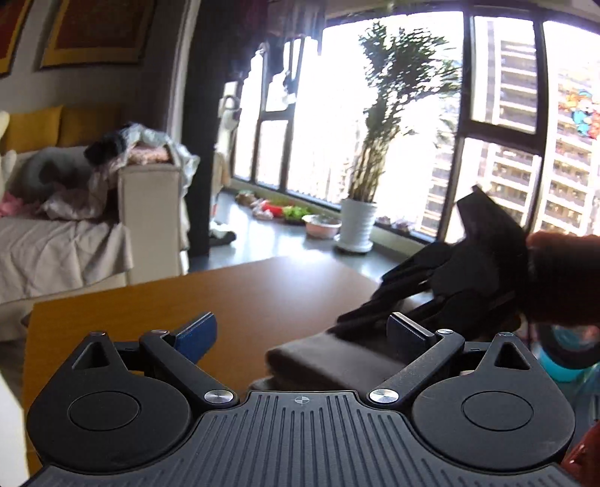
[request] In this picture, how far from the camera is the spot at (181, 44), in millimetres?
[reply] 1035 mm
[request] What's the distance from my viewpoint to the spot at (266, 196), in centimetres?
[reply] 347.0 cm
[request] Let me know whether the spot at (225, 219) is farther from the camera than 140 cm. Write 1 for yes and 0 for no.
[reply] 1
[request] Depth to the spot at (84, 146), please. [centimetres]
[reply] 107.1 cm
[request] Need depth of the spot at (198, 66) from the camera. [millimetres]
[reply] 1217 mm
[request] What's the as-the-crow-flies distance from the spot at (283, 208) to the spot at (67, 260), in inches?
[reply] 91.2 in
